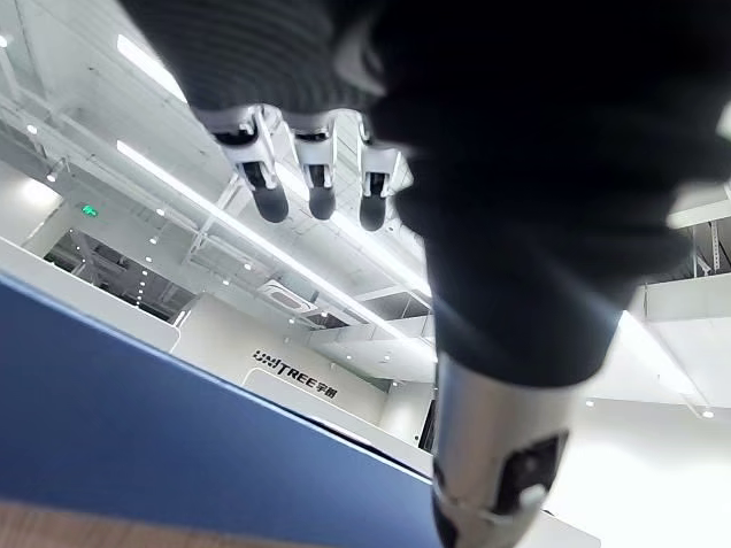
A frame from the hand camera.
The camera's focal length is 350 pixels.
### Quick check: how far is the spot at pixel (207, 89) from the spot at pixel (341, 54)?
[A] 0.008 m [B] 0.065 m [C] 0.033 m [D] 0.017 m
C

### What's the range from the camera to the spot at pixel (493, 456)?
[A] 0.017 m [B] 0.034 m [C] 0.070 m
C

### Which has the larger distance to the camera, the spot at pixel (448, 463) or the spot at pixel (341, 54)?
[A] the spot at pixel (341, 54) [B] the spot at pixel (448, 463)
B

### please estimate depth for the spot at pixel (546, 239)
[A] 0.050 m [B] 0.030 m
A

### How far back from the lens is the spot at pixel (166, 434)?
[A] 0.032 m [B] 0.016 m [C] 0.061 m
C

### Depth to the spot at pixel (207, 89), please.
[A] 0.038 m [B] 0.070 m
B

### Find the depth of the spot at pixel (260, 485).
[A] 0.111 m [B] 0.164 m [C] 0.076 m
C

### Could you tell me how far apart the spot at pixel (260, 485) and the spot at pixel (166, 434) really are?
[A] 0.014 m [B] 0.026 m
B

